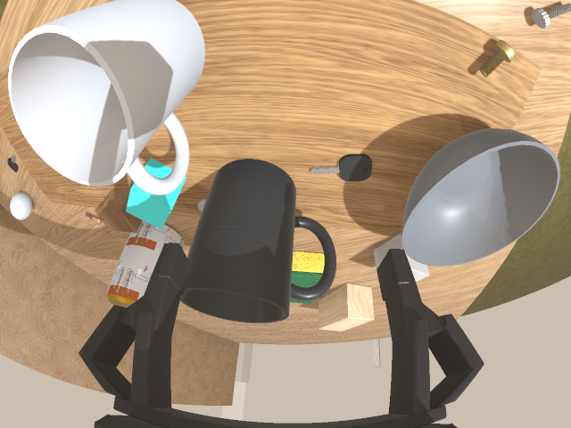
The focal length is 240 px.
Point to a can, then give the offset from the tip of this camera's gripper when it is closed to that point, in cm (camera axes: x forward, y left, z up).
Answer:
(139, 262), offset (11.5, 15.9, -3.2)

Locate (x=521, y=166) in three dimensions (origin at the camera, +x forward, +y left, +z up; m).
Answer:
(0.135, -0.204, 0.041)

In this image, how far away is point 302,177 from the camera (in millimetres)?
202

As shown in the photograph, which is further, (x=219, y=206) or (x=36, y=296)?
(x=36, y=296)

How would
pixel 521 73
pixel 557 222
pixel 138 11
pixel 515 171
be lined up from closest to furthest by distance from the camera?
pixel 138 11, pixel 521 73, pixel 515 171, pixel 557 222

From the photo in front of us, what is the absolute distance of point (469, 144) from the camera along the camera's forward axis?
0.110 metres

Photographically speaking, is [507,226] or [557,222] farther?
[557,222]

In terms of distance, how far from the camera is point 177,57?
0.092m

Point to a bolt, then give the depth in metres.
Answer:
(498, 57), 0.087 metres

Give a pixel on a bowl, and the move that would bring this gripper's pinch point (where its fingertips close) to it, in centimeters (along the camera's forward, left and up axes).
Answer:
(478, 196), offset (7.5, -19.4, 3.9)

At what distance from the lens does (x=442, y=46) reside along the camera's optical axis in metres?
0.102

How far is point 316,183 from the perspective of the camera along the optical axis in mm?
206

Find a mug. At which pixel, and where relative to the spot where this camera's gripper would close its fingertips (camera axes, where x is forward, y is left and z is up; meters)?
(86,101), offset (-0.004, 0.132, 0.097)

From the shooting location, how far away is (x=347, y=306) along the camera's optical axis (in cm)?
34.7

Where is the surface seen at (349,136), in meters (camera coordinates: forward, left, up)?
(0.166, -0.046, 0.056)

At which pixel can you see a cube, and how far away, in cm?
(152, 203), 18.0 cm

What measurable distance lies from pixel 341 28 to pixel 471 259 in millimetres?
232

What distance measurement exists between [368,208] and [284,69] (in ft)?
0.493

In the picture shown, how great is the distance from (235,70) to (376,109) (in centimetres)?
9.6

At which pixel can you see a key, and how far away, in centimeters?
(349, 168), 18.6 centimeters

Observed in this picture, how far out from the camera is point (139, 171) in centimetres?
10.8

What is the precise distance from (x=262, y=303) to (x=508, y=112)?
256 mm

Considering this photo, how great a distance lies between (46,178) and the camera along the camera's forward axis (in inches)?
8.55
